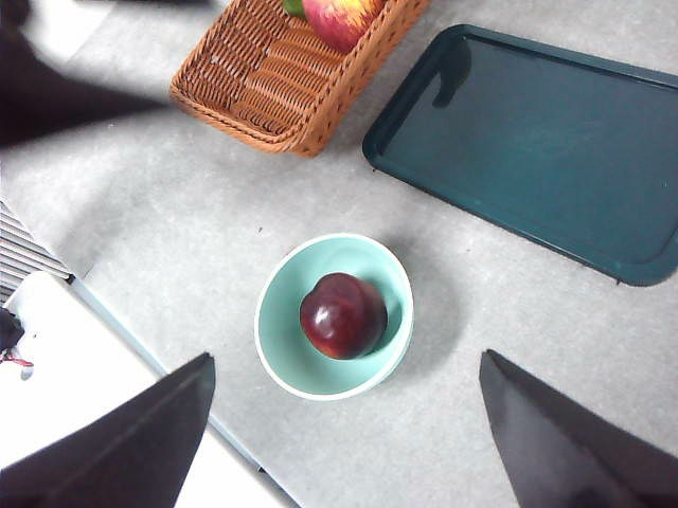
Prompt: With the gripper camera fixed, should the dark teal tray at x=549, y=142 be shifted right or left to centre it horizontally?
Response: left

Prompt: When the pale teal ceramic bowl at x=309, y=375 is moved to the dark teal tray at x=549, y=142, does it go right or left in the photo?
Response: right

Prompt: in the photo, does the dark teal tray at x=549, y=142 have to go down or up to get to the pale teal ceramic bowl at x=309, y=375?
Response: down

